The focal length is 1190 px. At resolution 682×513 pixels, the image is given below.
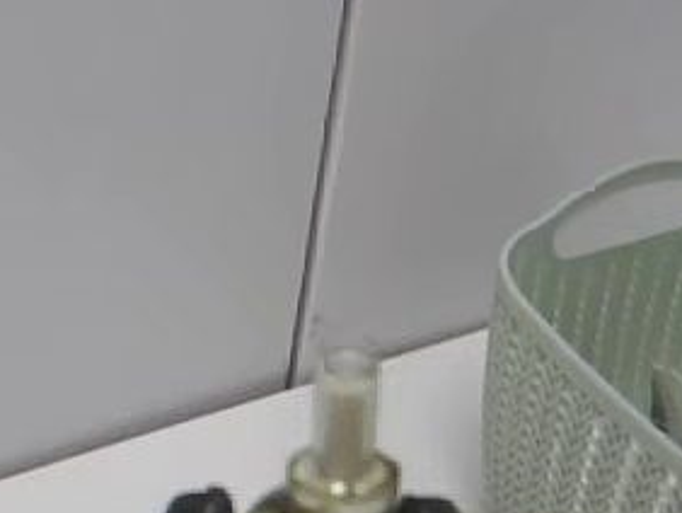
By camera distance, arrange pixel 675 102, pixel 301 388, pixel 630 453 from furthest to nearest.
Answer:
pixel 675 102
pixel 301 388
pixel 630 453

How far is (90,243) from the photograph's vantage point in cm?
31.7

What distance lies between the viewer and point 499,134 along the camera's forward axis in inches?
15.40

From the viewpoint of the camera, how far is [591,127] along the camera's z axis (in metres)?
0.418

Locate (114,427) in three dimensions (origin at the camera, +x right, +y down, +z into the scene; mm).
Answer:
(-69, 52, 361)

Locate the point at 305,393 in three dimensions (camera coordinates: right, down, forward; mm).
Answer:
(-12, 46, 396)

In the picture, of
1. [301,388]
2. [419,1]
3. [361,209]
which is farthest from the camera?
[301,388]

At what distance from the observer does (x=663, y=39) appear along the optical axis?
1.359 feet

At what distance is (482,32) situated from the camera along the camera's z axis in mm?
360

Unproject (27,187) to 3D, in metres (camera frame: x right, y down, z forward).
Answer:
(-0.079, -0.017, 0.296)

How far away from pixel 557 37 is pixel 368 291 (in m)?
0.102

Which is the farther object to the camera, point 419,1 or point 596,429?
point 419,1

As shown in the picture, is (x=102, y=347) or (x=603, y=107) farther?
(x=603, y=107)

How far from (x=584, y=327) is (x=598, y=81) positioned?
94 millimetres

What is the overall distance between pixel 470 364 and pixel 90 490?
5.84 inches

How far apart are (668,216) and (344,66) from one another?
0.399 feet

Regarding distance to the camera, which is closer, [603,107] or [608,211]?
[608,211]

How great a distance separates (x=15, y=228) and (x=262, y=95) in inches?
2.97

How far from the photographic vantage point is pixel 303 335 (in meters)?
0.390

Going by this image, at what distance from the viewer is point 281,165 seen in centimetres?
34.3

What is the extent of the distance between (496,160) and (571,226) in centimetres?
4.8

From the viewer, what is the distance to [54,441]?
349 mm

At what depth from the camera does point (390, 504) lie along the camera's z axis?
108 mm
